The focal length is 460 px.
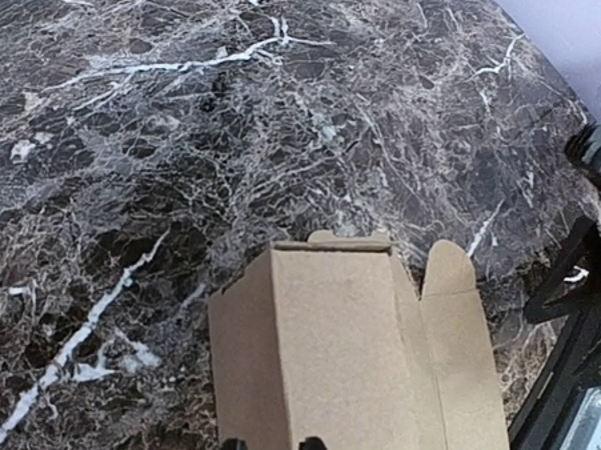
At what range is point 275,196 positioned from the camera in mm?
279

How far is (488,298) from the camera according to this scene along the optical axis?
31.6cm

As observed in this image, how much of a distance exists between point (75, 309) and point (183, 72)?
17.1 centimetres

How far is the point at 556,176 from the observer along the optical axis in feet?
1.389

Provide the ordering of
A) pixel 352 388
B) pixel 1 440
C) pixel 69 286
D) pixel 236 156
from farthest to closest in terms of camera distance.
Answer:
pixel 236 156 > pixel 69 286 > pixel 1 440 > pixel 352 388

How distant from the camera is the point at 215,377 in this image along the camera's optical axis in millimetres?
213

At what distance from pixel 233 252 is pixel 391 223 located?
0.371 ft

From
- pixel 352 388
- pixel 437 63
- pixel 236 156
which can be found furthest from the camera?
pixel 437 63

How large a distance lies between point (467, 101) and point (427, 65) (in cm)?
5.1

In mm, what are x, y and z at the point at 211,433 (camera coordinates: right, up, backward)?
(-43, -104, -209)

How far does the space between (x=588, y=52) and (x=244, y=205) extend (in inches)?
23.58

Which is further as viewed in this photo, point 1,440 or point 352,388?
point 1,440

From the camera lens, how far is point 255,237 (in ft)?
0.862

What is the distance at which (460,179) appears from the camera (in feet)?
1.162

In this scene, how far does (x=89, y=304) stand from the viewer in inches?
8.28

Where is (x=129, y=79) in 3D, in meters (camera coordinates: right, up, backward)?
(-0.110, 0.094, -0.271)

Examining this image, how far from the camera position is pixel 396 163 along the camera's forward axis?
0.332 metres

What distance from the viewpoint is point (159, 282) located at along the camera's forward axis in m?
0.230

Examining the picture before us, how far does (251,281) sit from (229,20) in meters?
0.239

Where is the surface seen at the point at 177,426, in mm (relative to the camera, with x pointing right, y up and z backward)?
(-59, -100, -204)

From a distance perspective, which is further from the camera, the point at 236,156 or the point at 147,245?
the point at 236,156

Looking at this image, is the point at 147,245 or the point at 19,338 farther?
the point at 147,245

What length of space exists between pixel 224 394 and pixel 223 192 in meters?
0.118
